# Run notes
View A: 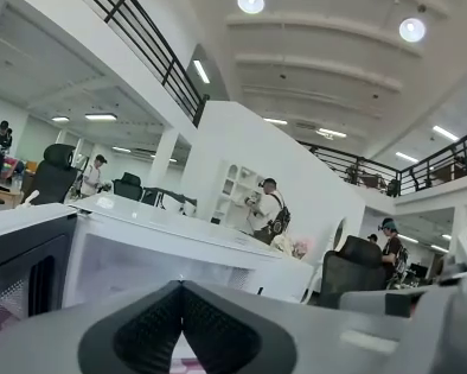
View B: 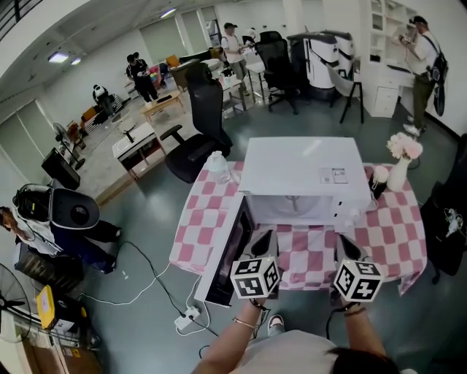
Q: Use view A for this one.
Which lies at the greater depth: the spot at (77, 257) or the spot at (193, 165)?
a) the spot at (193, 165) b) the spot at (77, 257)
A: a
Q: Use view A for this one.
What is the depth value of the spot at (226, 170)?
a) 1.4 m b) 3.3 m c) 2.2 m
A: b
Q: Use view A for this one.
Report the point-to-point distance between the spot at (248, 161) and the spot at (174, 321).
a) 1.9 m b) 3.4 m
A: b
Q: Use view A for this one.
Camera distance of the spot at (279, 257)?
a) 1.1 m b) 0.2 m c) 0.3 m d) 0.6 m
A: c
